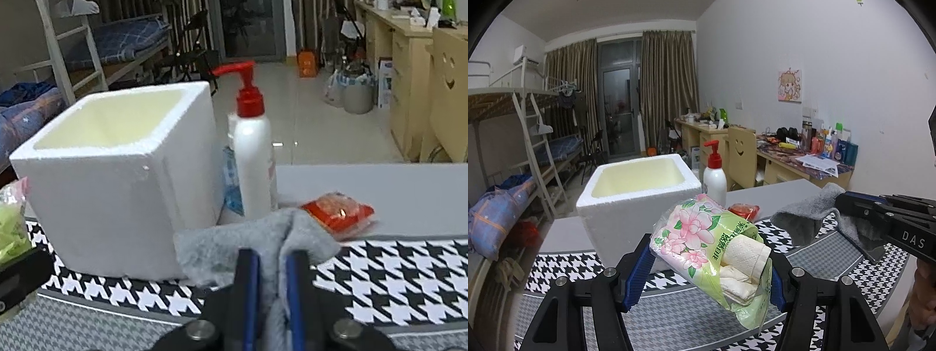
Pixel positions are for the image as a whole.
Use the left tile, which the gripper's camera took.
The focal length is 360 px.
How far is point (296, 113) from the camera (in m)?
2.62
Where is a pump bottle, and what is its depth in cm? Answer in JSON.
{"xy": [252, 148], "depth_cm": 34.3}
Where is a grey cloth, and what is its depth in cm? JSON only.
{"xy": [271, 249], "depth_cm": 12.8}
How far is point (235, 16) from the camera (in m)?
3.74
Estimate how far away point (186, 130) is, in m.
0.33
